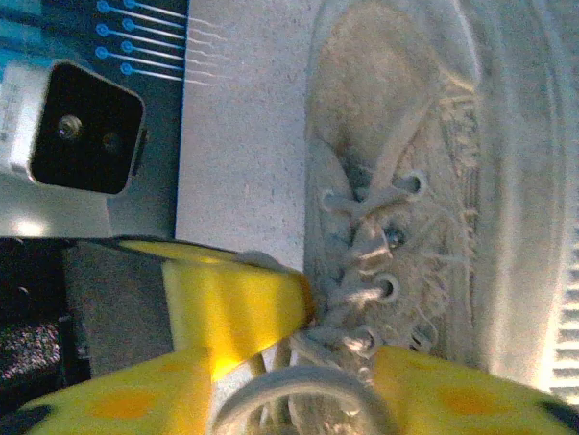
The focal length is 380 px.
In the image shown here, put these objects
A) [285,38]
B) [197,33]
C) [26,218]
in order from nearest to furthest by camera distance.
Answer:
[26,218], [285,38], [197,33]

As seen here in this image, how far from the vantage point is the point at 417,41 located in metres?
0.099

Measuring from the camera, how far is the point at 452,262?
0.295 ft

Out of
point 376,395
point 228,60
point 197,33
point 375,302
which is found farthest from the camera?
point 197,33

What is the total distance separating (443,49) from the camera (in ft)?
0.309

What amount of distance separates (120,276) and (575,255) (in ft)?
0.380

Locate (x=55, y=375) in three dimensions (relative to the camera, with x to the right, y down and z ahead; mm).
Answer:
(-73, 49, 114)

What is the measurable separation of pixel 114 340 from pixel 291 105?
20.9 cm

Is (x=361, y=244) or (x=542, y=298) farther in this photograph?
(x=361, y=244)

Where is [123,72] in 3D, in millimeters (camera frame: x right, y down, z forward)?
(-287, -251, 648)

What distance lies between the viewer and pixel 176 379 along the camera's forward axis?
72 mm

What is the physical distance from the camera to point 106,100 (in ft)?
0.456

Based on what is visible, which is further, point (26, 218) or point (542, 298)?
point (26, 218)

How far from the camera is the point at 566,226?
0.285 ft

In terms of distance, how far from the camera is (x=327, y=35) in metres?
0.134

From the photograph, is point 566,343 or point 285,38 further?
point 285,38

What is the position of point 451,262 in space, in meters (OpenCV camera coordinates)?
(0.039, 0.011, 0.090)

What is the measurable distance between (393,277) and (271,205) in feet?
0.661

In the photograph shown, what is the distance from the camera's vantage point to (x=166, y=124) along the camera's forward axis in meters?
0.689

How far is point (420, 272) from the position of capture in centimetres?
9.5

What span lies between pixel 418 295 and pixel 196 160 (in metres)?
0.483

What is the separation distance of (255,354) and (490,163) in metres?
0.076

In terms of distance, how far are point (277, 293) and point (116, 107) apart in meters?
0.098
